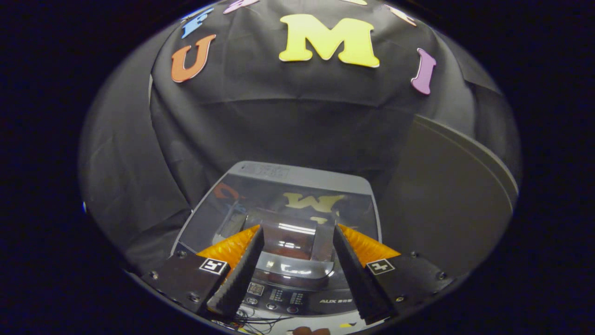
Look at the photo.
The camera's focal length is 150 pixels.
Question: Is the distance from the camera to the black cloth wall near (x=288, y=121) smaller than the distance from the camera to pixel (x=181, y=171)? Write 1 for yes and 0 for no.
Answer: 1

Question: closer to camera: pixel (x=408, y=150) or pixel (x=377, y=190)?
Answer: pixel (x=408, y=150)

